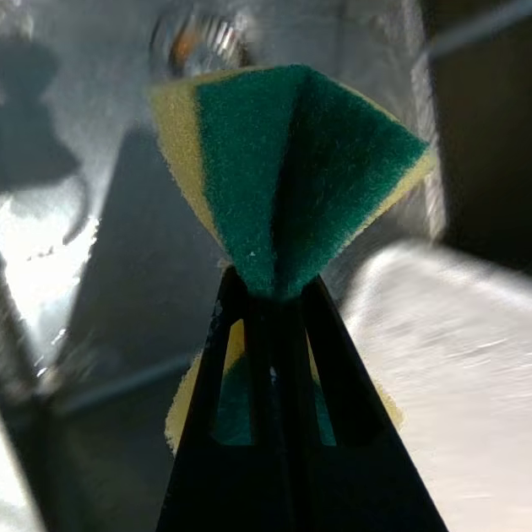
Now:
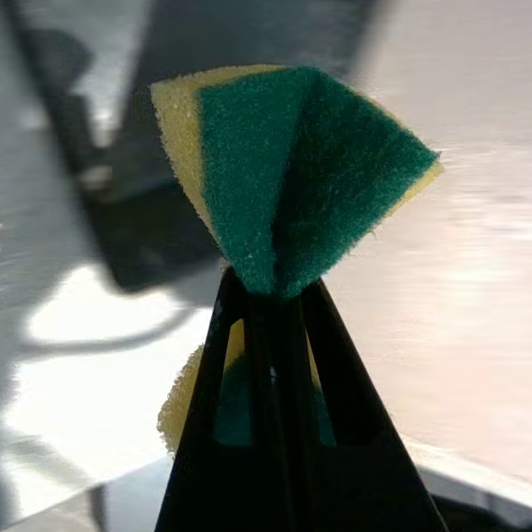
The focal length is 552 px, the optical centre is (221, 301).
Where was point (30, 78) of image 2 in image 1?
[10, 396]
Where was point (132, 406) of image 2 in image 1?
out of view
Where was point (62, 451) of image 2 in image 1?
out of view
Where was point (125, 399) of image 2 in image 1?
out of view
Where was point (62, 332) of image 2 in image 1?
out of view
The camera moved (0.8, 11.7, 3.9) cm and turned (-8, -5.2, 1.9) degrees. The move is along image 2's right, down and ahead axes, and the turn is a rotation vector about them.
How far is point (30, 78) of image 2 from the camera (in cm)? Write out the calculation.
Match in image 1: (10, 396)
Lens distortion: small
Without the rotation = (10, 396) rotated by (8, 5.2, -1.9) degrees = (70, 322)
Shift in y = 322 - 78 = 244 px
Pixels from centre = 322 - 301 = 21 px
Depth = (focal length * move down - pixels from centre * move ahead) / shift = (552 * 11.7 - 21 * 3.9) / 244 = (6458.4 - 81.9) / 244 = 6376.5 / 244 = 26.1 cm
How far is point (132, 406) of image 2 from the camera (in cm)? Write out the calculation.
Match in image 1: out of view, so can't triangulate
Estimated depth: about 31.3 cm
